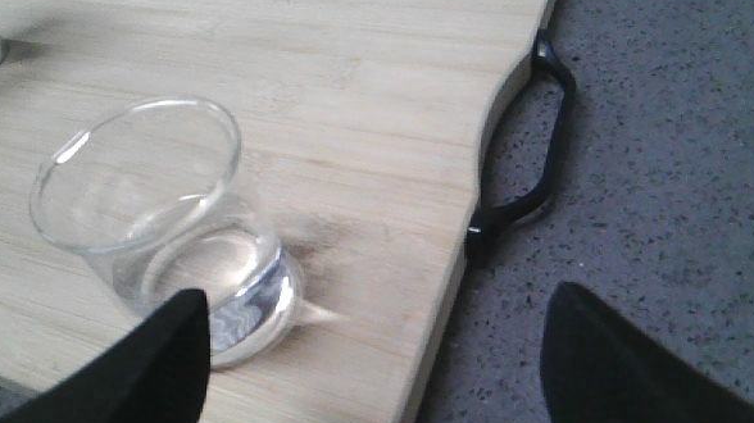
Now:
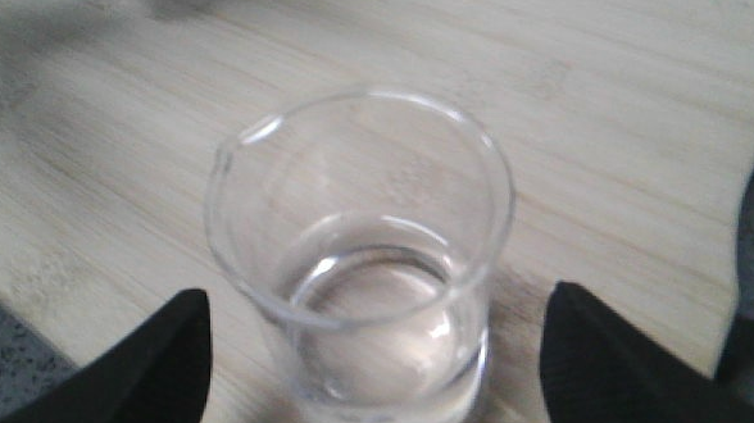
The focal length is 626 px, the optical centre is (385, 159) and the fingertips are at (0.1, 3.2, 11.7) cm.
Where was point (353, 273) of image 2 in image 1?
[190, 245]
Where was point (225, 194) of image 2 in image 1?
[48, 200]
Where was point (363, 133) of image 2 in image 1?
[152, 140]
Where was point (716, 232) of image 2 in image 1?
[463, 154]
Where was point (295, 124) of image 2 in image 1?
[99, 143]
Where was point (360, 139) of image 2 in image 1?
[157, 144]
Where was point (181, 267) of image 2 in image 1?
[60, 280]
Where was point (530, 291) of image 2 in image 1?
[331, 227]
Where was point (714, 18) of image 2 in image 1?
out of view
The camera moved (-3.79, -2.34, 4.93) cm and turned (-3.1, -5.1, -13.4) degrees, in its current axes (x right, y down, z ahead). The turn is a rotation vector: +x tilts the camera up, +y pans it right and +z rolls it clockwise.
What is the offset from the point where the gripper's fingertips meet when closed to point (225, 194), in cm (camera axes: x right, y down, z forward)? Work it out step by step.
Same point in image 1: (48, 200)
Lens distortion: small
With the camera's turn undone = (48, 200) rotated by (3.1, 5.1, 13.4) degrees = (120, 96)
Parallax in x = 120 - 225 = -105 px
Pixels from centre = 120 - 385 = -265 px
Depth = (focal length * move right - pixels from centre * move ahead) / parallax = (626 * (-3.79) - (-265) * 4.93) / (-105) = (-2372.54 - (-1306.45)) / (-105) = -1066.09 / (-105) = 10.2 cm
Right of the camera = (x - centre x) * depth / focal length = (225 - 385) * 10.2 / 626 = -2.6 cm
Down from the camera = (y - centre y) * depth / focal length = (194 - 159) * 10.2 / 626 = 0.6 cm
Offset = (right, down, depth) - fingertips = (-2.6, 0.6, 10.2) - (0.1, 3.2, 11.7) = (-2.7, -2.6, -1.5) cm
Between the fingers? no
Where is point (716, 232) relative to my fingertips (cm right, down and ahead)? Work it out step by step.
Same point in image 1: (463, 154)
Lens distortion: small
With the camera's turn undone = (463, 154) rotated by (3.1, 5.1, 13.4) degrees = (523, 145)
Parallax in x = 523 - 716 = -193 px
Pixels from centre = 523 - 385 = 138 px
Depth = (focal length * move right - pixels from centre * move ahead) / parallax = (626 * (-3.79) - 138 * 4.93) / (-193) = (-2372.54 - 680.34) / (-193) = -3052.88 / (-193) = 15.8 cm
Right of the camera = (x - centre x) * depth / focal length = (716 - 385) * 15.8 / 626 = 8.4 cm
Down from the camera = (y - centre y) * depth / focal length = (232 - 159) * 15.8 / 626 = 1.8 cm
Offset = (right, down, depth) - fingertips = (8.4, 1.8, 15.8) - (0.1, 3.2, 11.7) = (8.3, -1.4, 4.1) cm
Between the fingers? no
